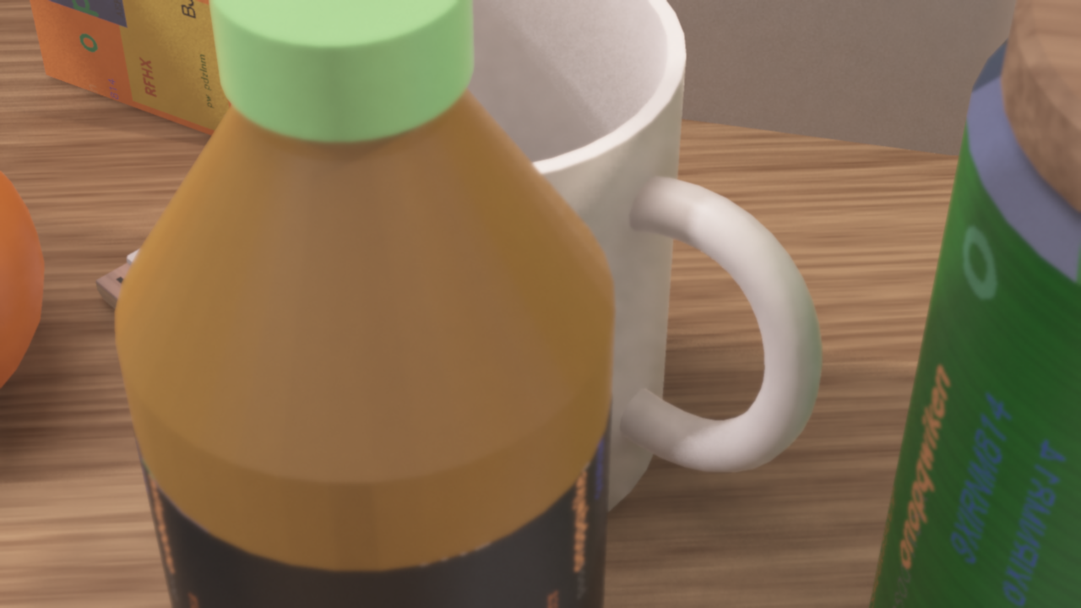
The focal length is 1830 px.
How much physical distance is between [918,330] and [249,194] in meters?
0.225

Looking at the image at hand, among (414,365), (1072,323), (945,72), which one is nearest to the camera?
(414,365)

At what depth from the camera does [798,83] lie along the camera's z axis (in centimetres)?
44.8

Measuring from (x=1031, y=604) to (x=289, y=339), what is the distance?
126 mm

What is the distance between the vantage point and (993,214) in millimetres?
251

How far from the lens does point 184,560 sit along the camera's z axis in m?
0.246

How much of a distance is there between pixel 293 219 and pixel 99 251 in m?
0.224

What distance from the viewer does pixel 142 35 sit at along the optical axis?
44.6cm

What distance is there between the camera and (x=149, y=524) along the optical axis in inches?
14.36

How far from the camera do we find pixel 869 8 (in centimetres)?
43.0

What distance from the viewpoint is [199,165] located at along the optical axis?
22.8 cm

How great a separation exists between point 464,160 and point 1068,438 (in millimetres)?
96

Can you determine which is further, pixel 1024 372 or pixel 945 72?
pixel 945 72

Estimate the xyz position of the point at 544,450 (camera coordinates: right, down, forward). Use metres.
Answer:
(0.000, 0.018, 0.230)

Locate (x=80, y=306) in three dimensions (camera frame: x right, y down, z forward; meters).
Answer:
(-0.103, 0.000, 0.412)

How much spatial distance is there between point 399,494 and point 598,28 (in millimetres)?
155

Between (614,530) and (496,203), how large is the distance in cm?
15.4

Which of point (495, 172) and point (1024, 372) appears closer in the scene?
point (495, 172)

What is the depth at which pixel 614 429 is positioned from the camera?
1.155ft

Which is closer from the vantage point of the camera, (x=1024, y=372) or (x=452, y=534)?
(x=452, y=534)

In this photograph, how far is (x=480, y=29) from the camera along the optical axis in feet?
1.198

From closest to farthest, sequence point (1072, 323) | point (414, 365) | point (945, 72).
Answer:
point (414, 365)
point (1072, 323)
point (945, 72)

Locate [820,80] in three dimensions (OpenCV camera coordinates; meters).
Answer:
(0.068, -0.054, 0.446)
